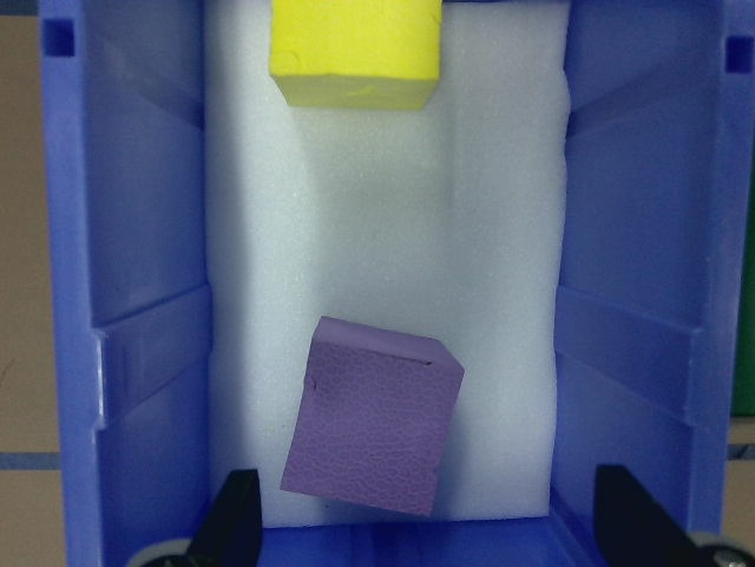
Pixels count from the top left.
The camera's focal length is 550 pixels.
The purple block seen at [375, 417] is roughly six centimetres across.
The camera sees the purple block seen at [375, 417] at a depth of twenty-one centimetres.
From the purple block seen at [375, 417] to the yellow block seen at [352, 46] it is fourteen centimetres.
